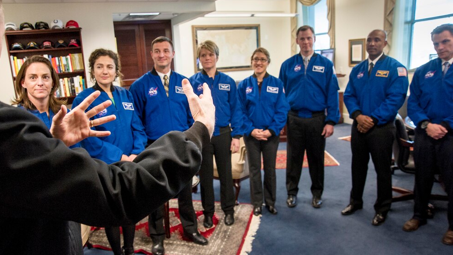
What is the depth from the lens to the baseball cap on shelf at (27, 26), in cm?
516.4
